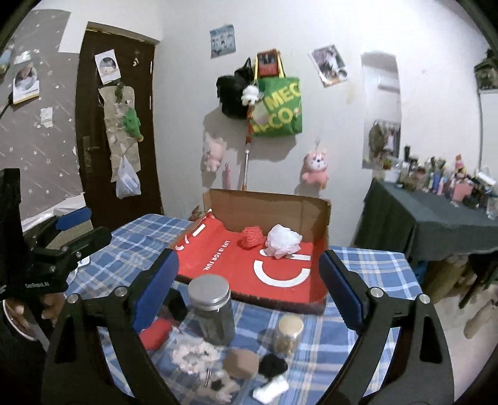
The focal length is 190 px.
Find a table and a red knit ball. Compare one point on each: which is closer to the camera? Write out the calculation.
Table: at (334, 335), depth ≈ 24.6 cm
Red knit ball: at (250, 236), depth ≈ 49.0 cm
Comparison: 24.6 < 49.0
Answer: table
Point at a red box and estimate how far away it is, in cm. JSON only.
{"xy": [279, 280], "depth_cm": 39.7}
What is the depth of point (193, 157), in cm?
154.7
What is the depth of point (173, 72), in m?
1.332
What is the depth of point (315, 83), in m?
1.058
